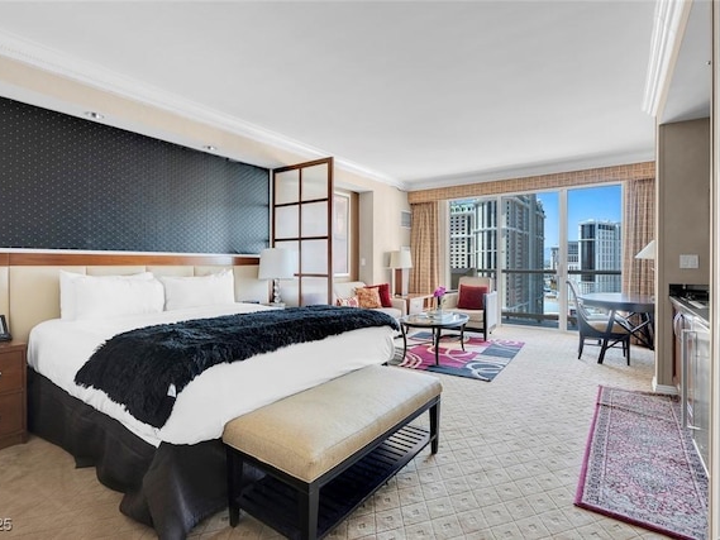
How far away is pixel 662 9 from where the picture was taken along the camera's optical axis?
230 centimetres

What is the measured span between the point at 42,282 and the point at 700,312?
425 cm

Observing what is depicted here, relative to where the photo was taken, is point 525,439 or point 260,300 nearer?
point 525,439

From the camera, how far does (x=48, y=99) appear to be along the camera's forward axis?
2.71 metres

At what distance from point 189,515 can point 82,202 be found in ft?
8.88

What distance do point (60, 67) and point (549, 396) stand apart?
462 cm

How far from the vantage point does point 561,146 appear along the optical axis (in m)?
5.07

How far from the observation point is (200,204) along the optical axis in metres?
4.07

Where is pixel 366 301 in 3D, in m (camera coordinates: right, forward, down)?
(0.08, 5.55, 0.46)

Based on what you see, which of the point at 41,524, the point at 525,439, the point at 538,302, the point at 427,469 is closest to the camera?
the point at 41,524

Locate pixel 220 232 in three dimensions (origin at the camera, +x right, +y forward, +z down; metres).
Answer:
(-1.57, 4.28, -0.43)

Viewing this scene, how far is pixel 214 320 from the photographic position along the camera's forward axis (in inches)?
93.9

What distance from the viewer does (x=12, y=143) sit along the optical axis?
2731mm

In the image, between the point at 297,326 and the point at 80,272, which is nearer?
the point at 297,326

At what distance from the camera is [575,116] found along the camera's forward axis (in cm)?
408

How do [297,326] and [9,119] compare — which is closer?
[297,326]

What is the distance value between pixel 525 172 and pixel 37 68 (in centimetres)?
607

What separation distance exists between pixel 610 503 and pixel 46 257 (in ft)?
12.9

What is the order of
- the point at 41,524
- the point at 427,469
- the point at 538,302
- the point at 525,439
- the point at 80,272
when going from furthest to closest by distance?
the point at 538,302
the point at 80,272
the point at 525,439
the point at 427,469
the point at 41,524

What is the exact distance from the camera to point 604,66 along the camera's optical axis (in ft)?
9.92

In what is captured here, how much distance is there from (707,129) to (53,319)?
209 inches

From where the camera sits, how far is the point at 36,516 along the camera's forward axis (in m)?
1.73

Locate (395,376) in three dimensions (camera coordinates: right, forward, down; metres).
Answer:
(0.21, 2.30, 0.63)
